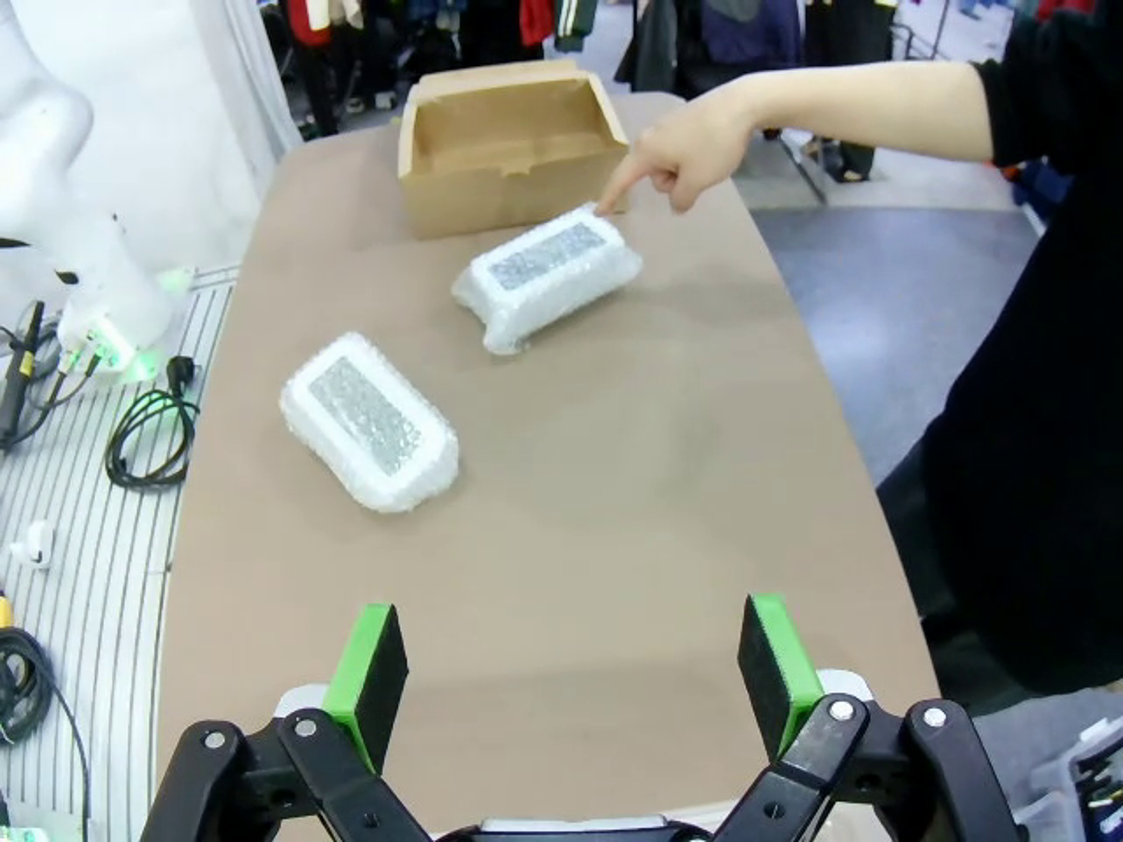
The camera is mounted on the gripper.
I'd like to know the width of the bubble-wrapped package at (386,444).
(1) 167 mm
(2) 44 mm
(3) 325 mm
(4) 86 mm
(4)
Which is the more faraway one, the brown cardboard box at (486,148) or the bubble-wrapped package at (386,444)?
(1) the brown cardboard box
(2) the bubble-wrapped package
(1)
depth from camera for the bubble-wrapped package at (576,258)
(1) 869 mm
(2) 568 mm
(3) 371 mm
(2)
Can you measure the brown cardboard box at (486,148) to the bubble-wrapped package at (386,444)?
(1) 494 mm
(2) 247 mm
(1)
